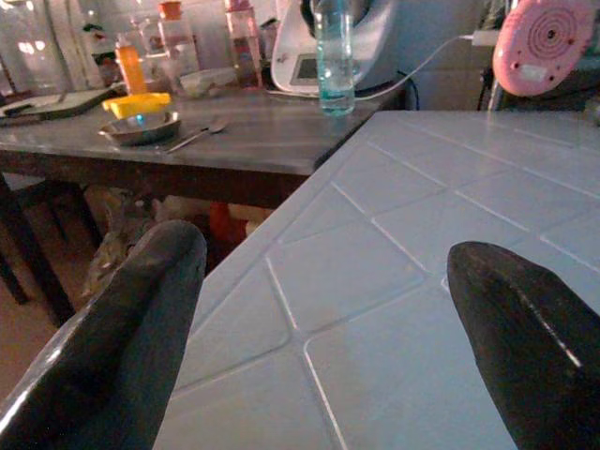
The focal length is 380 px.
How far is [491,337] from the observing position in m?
0.08

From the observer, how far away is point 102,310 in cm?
6.3

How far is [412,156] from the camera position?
1.627ft

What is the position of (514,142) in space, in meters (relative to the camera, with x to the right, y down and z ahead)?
(0.287, -0.106, 0.504)

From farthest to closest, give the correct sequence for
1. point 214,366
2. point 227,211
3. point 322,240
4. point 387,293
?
point 227,211, point 322,240, point 387,293, point 214,366

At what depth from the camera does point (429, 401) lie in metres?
0.18

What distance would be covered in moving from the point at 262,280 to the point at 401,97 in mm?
812

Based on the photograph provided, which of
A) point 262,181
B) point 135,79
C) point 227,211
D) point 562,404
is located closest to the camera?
point 562,404

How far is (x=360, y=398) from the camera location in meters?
0.19

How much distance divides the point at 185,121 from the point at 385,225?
1.986ft

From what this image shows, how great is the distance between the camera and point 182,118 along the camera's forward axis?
82.4 cm

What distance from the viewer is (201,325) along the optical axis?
0.24m

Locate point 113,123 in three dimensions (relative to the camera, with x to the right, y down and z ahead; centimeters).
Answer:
(-36.1, -19.0, 73.1)

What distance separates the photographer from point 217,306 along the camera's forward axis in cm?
25.7

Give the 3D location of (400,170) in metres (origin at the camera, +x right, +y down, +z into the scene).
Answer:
(0.121, -0.062, 0.455)

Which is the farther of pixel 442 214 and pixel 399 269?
pixel 442 214

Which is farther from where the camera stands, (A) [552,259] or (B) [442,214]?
(B) [442,214]

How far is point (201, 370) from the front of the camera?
21.0 centimetres

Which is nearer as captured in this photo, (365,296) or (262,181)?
(365,296)

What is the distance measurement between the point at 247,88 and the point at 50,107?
0.54 m

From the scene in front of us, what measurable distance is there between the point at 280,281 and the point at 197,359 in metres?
0.08

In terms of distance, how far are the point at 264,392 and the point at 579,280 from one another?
21.6cm

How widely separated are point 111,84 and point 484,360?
152.5 centimetres
